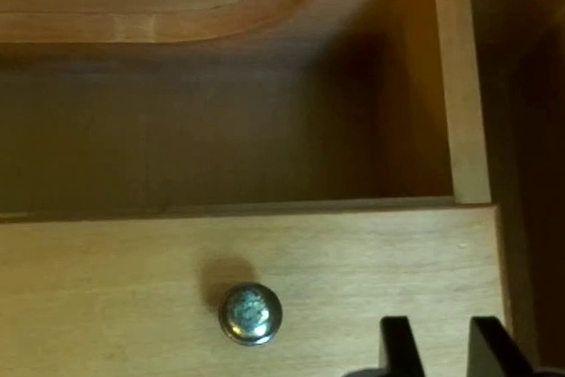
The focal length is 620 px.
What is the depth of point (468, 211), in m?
0.264
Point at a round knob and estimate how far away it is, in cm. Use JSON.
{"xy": [250, 314], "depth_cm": 22.5}
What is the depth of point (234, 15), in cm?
38.1
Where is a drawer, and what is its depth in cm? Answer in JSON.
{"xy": [150, 339], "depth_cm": 23.5}
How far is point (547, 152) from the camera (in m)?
0.398
